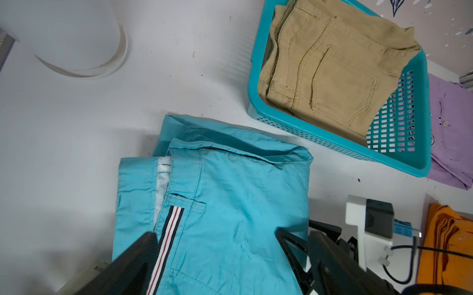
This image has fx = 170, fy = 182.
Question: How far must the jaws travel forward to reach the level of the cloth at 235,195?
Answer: ~12.4cm

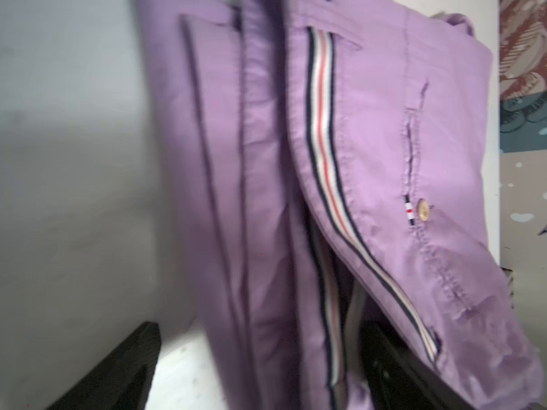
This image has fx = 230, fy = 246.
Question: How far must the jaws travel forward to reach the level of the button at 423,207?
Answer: ~6.4cm

